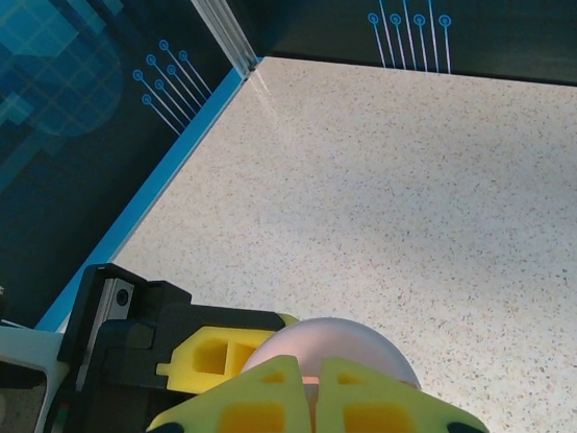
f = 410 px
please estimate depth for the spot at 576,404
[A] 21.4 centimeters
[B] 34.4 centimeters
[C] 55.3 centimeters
B
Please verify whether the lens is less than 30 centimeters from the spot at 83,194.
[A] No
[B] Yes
A
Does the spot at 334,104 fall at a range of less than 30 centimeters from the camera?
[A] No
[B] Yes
A
